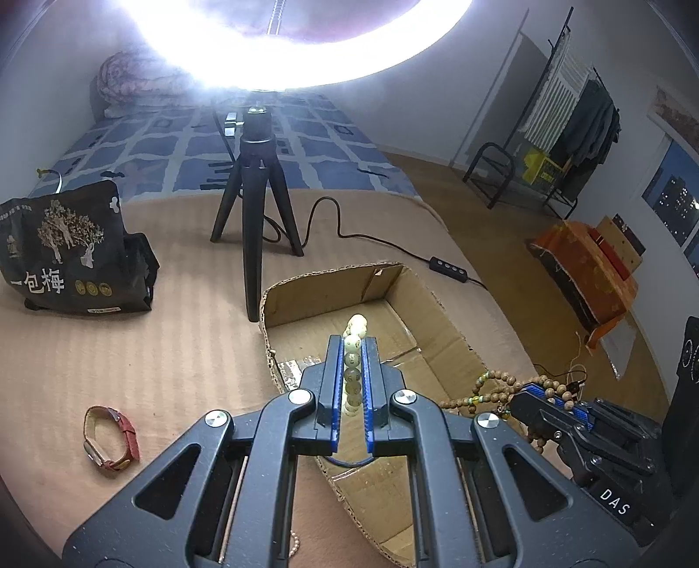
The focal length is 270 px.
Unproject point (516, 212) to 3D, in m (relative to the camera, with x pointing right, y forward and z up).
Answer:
(1.291, 1.776, 0.499)

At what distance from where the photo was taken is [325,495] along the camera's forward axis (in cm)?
17.1

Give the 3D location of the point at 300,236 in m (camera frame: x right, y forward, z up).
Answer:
(-0.070, 0.376, 0.056)

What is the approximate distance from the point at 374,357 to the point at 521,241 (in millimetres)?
1726

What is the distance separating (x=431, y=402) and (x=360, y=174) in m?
0.574

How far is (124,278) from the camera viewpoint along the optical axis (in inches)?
7.28

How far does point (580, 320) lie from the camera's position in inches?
43.82

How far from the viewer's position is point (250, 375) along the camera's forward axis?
0.228 m

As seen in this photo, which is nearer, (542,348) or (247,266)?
(247,266)

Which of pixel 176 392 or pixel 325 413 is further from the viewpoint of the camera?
pixel 176 392

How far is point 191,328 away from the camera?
23.8 cm

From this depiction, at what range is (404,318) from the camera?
31.2 cm

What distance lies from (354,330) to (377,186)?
501 millimetres

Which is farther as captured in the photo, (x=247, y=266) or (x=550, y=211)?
(x=550, y=211)

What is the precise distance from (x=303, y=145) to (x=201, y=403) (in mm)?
625

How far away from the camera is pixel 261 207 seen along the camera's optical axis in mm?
228

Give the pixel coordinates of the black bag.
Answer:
(70, 253)

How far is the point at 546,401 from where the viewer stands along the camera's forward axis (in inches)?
4.39
